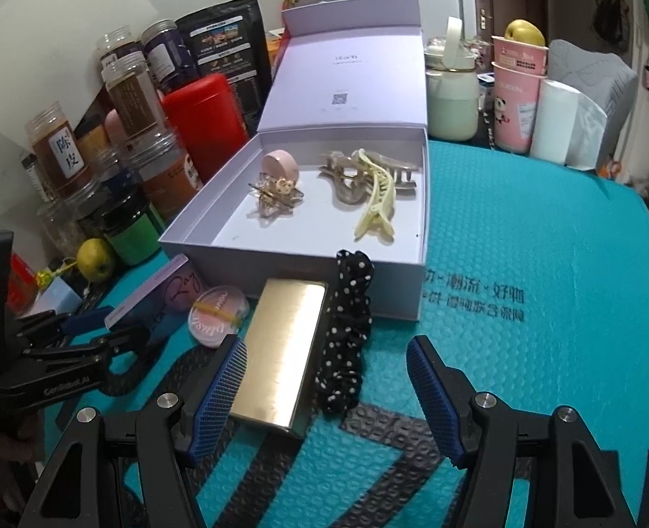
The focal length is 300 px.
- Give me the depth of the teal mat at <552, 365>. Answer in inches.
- 6.4 inches
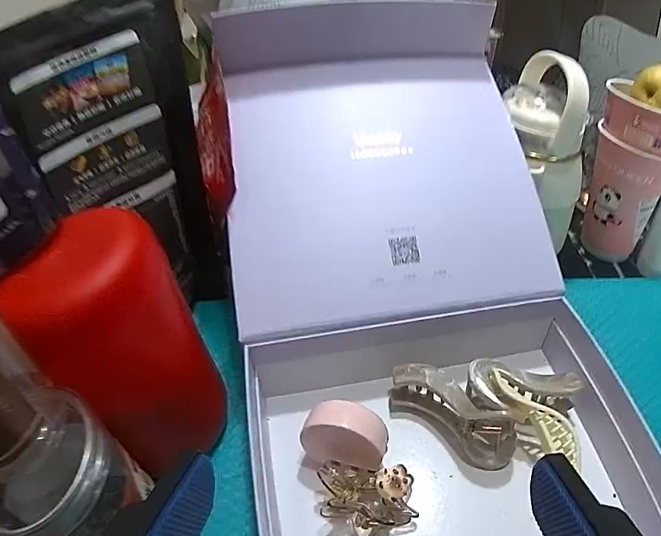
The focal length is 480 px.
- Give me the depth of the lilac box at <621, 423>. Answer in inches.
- 9.8 inches
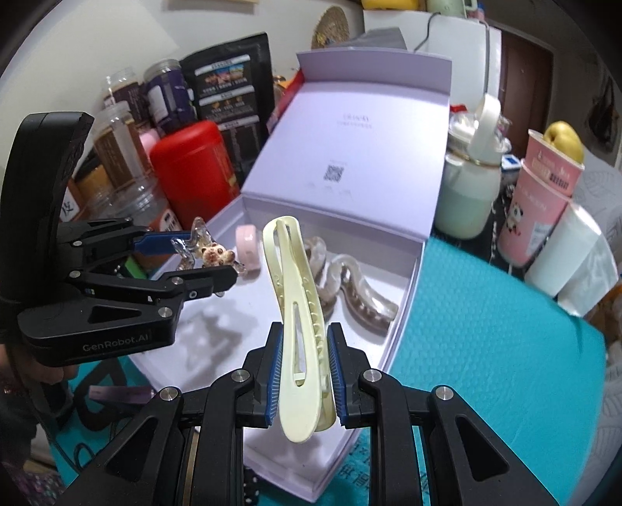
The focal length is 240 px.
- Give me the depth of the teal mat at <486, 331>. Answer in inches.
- 7.3 inches
